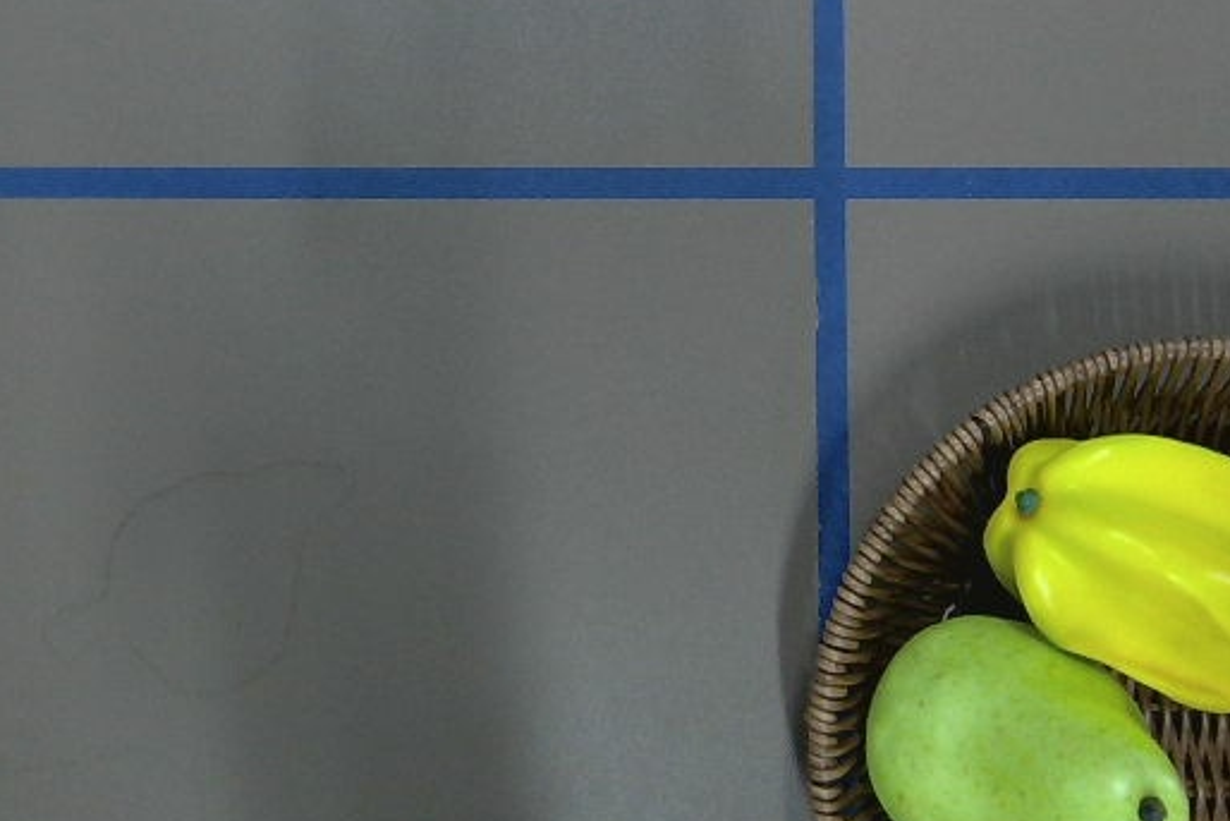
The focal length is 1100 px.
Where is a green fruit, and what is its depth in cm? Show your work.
Location: (1018, 745)
Opposite edges: (867, 734), (1149, 734)
Span in pixels = 1149 - 867 = 282 px
Real span: about 6.9 cm
Depth = focal length * real span / span in pixels = 1100 * 6.9 / 282 = 26.9 cm
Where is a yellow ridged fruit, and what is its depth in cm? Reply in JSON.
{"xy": [1164, 566], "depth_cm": 28.3}
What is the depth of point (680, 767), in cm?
34.5
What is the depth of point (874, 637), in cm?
31.7
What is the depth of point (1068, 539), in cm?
28.6
